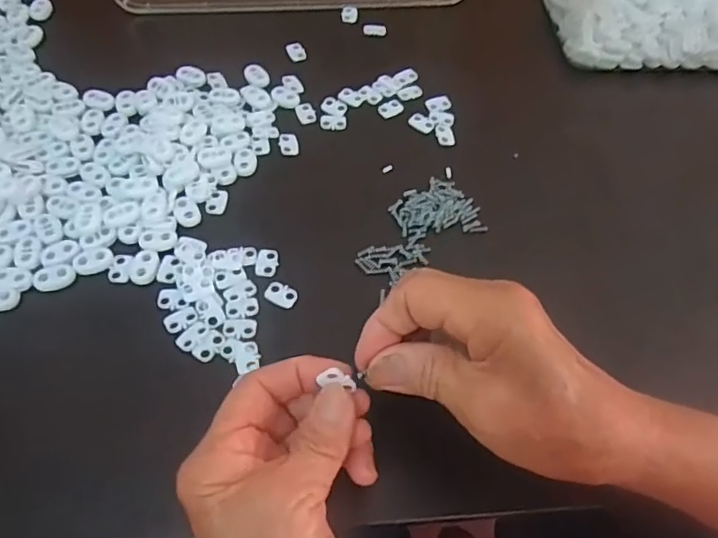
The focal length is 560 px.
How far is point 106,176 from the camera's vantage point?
368 millimetres

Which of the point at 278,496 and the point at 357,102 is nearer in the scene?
the point at 278,496

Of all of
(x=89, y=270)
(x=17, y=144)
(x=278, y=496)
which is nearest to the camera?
(x=278, y=496)

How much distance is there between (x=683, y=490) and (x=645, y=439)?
0.027 metres

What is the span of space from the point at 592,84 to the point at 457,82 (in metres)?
0.114

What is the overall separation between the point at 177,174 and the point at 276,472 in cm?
22.3

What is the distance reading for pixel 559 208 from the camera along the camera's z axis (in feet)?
1.273

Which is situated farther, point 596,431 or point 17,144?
point 17,144

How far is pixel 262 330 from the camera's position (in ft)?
1.048

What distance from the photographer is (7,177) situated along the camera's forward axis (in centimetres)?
35.2

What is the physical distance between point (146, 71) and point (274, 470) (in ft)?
1.110

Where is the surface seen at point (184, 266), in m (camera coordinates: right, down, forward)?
(-0.105, -0.002, 0.335)

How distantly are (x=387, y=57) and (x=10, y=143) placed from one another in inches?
11.06

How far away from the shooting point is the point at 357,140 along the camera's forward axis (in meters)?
0.405

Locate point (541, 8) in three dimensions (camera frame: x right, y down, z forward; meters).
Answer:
(0.163, -0.232, 0.497)

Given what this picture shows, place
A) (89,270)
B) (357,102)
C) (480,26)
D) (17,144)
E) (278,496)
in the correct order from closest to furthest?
(278,496) → (89,270) → (17,144) → (357,102) → (480,26)

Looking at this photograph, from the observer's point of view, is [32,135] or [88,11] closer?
[32,135]

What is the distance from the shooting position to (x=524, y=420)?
210mm

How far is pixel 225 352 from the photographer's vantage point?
1.023 ft

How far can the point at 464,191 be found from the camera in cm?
38.4

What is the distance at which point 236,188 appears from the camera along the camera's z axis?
0.374m

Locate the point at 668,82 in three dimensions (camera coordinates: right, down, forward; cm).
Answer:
(25.8, -15.5, 46.5)

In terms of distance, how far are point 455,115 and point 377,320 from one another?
234 millimetres
